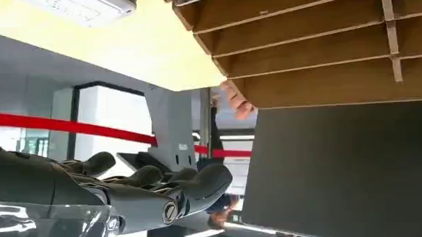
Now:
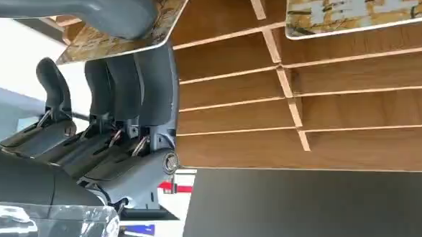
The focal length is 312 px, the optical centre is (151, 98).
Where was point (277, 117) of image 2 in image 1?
[369, 46]
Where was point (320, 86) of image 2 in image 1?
out of view
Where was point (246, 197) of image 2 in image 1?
[317, 141]
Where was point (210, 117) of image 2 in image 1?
[291, 54]
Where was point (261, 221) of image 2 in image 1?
[335, 162]
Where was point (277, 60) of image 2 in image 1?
out of view
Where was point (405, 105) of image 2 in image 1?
out of view
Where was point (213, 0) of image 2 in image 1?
out of view
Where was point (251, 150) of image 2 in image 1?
[333, 86]
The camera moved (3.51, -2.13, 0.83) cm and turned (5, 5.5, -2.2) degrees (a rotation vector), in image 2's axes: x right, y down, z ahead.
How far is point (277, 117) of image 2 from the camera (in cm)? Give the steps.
In image 1: (369, 46)
Lens distortion: small
With the camera's turn undone = (369, 46) rotated by (-5, -5.5, 2.2) degrees = (327, 83)
Disparity in x = 327 - 277 = 50 px
Pixels from centre = 327 - 151 = 176 px
Depth = (focal length * move right - pixels from centre * move ahead) / disparity = (312 * 3.51 - 176 * 0.83) / 50 = (1095.12 - 146.08) / 50 = 949.04 / 50 = 19.0 cm
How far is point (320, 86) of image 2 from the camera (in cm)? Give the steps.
In image 1: out of view, so can't triangulate
Depth ~ 15.9 cm
